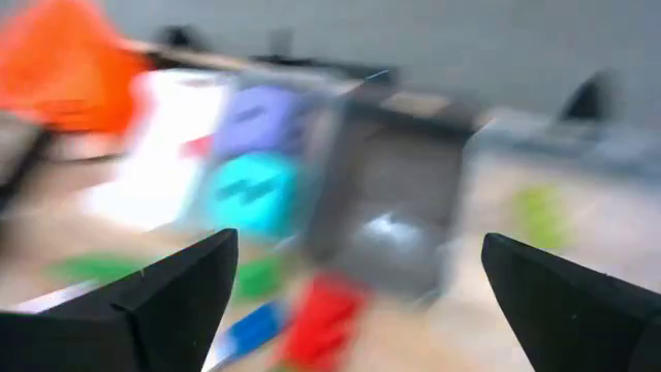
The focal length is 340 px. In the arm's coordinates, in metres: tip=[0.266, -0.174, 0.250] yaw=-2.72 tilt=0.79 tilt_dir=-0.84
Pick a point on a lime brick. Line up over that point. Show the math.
Lime brick: pixel (538, 211)
Going straight down, the gripper lands at: (416, 298)
Error right in the image ≈ 0.126 m
Error up in the image ≈ 0.081 m
Image right, in the arm's axes = (cos(yaw), sin(yaw)) = (cos(-2.72), sin(-2.72)) = (-0.912, -0.409)
Image up, in the arm's axes = (-sin(yaw), cos(yaw)) = (0.409, -0.912)
Move = error right × image right + error up × image up = 0.126 × (-0.912, -0.409) + 0.081 × (0.409, -0.912) = (-0.082, -0.125) m
Target = tip + move = (0.266, -0.174) + (-0.082, -0.125) = (0.184, -0.299) m
Length of the move = √((-0.082)² + (-0.125)²) = 0.149 m
Lined up before moving (within 0.02 m)? 0.149 ≥ 0.02, so no
